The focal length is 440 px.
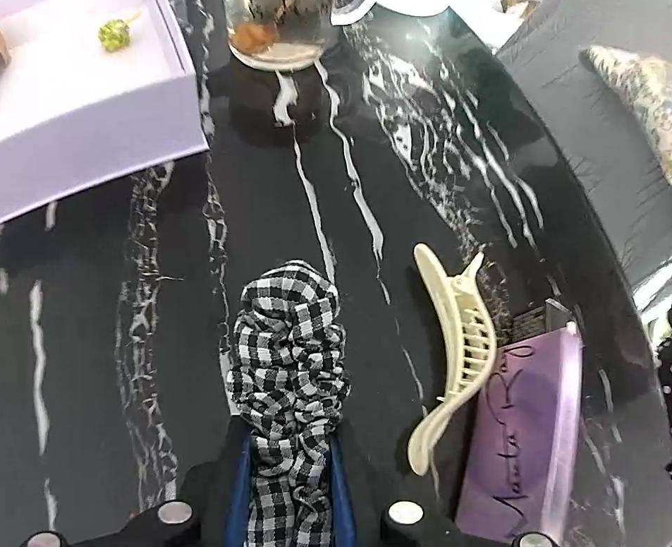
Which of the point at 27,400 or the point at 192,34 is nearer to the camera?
the point at 27,400

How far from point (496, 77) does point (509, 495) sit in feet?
1.072

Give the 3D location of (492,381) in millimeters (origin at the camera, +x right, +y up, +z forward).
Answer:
(75, -49, 190)

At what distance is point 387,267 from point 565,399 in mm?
111

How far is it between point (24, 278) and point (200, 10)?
10.98 inches

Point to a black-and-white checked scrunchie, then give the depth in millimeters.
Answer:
(287,349), 110 millimeters

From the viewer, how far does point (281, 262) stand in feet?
0.710

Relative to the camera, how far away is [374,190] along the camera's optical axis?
9.75 inches

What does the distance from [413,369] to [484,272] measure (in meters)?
0.074

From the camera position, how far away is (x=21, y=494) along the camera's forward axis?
0.141 meters

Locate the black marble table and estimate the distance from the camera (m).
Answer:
[75,370], 0.174 m

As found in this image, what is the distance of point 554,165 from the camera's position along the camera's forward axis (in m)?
0.293

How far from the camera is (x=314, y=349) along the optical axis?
0.110 meters

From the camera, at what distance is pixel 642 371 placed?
22.7cm

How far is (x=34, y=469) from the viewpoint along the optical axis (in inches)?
5.81

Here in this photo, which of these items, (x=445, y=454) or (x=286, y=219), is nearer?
(x=445, y=454)

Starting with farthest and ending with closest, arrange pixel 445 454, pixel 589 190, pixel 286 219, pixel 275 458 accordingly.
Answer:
pixel 589 190 > pixel 286 219 > pixel 445 454 > pixel 275 458

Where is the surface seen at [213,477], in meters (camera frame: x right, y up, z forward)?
(-0.027, -0.046, 0.087)

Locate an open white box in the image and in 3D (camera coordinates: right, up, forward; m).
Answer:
(39,172), at (-0.160, 0.060, 0.193)

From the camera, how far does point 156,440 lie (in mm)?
167
